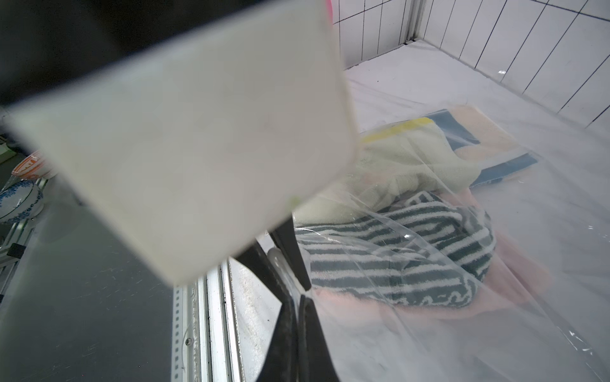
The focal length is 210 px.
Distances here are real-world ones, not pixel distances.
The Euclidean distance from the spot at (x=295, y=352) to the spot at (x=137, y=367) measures 0.422 m.
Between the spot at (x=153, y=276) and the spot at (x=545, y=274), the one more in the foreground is the spot at (x=545, y=274).
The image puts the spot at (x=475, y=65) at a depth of 0.571 m.
